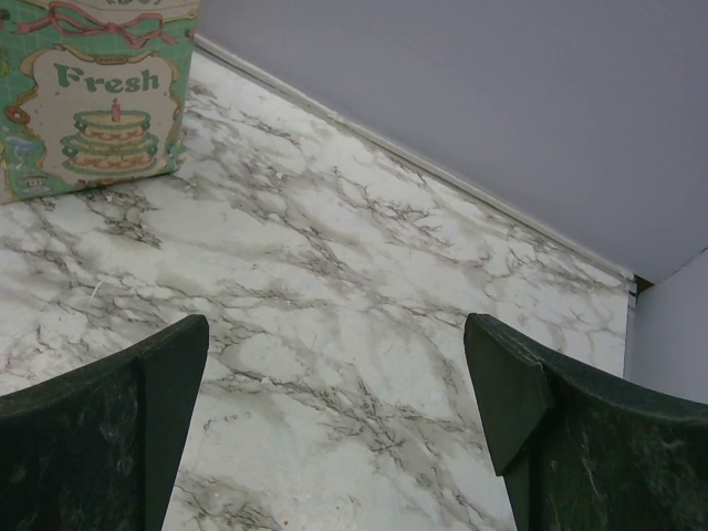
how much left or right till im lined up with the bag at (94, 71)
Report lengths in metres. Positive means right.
-0.213

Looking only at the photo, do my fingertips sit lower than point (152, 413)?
no

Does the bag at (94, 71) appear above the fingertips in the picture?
yes

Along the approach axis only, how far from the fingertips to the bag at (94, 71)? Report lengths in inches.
11.3

